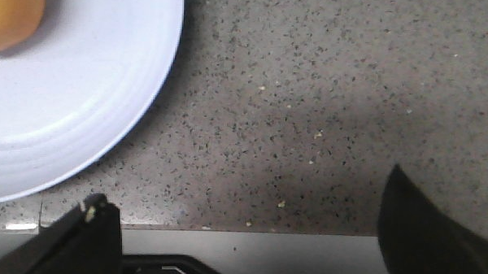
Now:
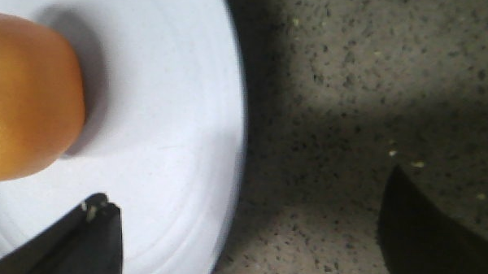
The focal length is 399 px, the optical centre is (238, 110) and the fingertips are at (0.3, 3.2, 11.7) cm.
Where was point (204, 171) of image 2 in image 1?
[131, 76]
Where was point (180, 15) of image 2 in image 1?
out of view
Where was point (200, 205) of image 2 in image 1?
[122, 98]
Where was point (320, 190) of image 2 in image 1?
[205, 100]
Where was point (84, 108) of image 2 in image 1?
[40, 18]
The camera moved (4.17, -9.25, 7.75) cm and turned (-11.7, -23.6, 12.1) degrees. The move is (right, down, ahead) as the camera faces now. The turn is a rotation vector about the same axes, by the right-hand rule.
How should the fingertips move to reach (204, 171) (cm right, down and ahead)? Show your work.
Same point in image 1: (131, 76)
Lens distortion: small
Corrected for the turn = (131, 76) rotated by (11.7, 23.6, -12.1) degrees = (283, -1)
Shift in y = -1 - 171 = -172 px
Pixels from centre = -1 - 110 = -111 px
Depth = (focal length * move down - pixels from centre * move ahead) / shift = (399 * (-9.25) - (-111) * 7.75) / (-172) = (-3690.75 - (-860.25)) / (-172) = -2830.5 / (-172) = 16.5 cm
Right of the camera = (x - centre x) * depth / focal length = (204 - 238) * 16.5 / 399 = -1.4 cm
Down from the camera = (y - centre y) * depth / focal length = (171 - 110) * 16.5 / 399 = 2.5 cm
From the fingertips = (right, down, depth) - fingertips = (-1.4, 2.5, 16.5) - (0.3, 3.2, 11.7) = (-1.7, -0.7, 4.8) cm
Is that point where the fingertips would close? no
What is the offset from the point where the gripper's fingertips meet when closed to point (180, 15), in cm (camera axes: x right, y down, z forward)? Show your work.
Same point in image 1: out of view, so can't triangulate
Depth by eye ≈ 17.0 cm
Right of the camera = (x - centre x) * depth / focal length = (180 - 238) * 17.0 / 399 = -2.5 cm
Down from the camera = (y - centre y) * depth / focal length = (15 - 110) * 17.0 / 399 = -4.0 cm
From the fingertips = (right, down, depth) - fingertips = (-2.5, -4.0, 17.0) - (0.3, 3.2, 11.7) = (-2.8, -7.2, 5.3) cm
Is that point where the fingertips would close? no
